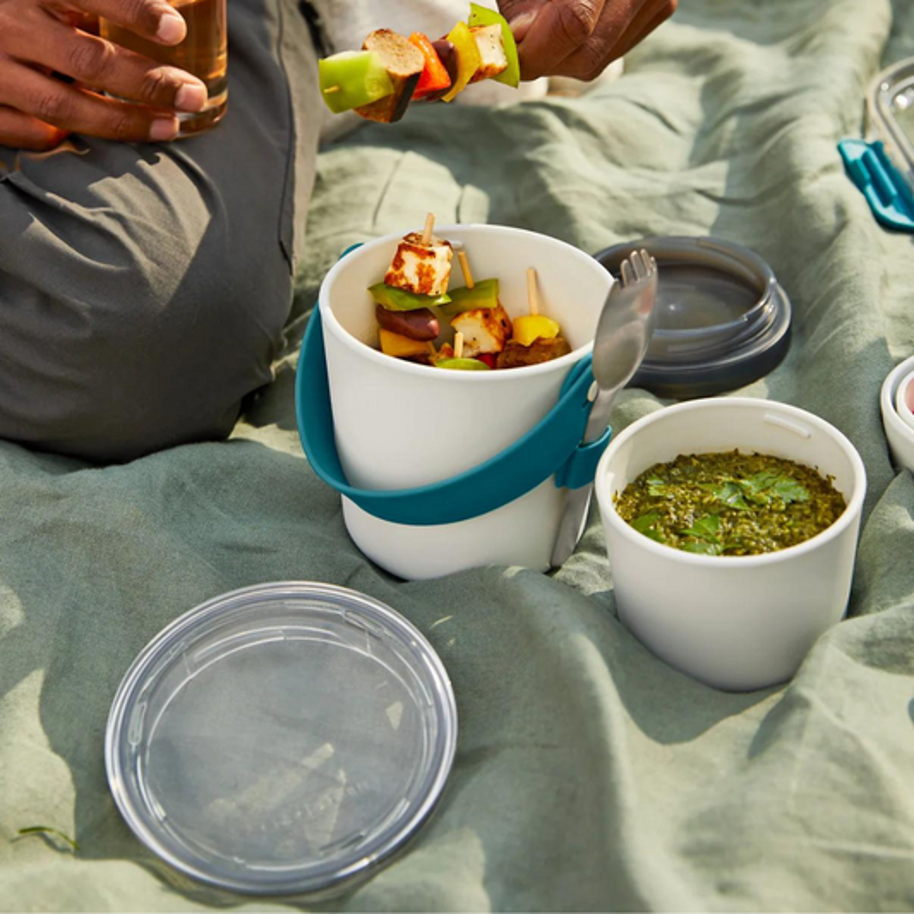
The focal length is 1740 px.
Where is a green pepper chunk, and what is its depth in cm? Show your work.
Location: (405, 299)
Endpoints: (369, 290), (446, 302)
Size in the image = √((446 - 369)² + (302 - 290)²) = 78 px
Real size ≈ 3.0 cm
Distance from the camera = focal length × real size / size in the image = 1740 × 3.0 / 78 = 66.9 cm
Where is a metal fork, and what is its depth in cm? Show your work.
Location: (611, 371)
Endpoints: (556, 566), (645, 251)
Size in the image = √((645 - 556)² + (566 - 251)²) = 327 px
Real size ≈ 11.4 cm
Distance from the camera = focal length × real size / size in the image = 1740 × 11.4 / 327 = 60.7 cm
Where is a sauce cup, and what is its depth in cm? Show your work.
Location: (733, 590)
Endpoints: (729, 398), (733, 690)
Size in the image = √((733 - 729)² + (690 - 398)²) = 292 px
Real size ≈ 10.1 cm
Distance from the camera = focal length × real size / size in the image = 1740 × 10.1 / 292 = 60.2 cm
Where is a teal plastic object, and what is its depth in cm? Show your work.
Location: (463, 487)
Endpoints: (299, 432), (594, 467)
Size in the image = √((594 - 299)² + (467 - 432)²) = 297 px
Real size ≈ 10.8 cm
Distance from the camera = focal length × real size / size in the image = 1740 × 10.8 / 297 = 63.3 cm
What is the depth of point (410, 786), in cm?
59.5
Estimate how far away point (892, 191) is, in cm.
87.1
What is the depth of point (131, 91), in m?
0.718
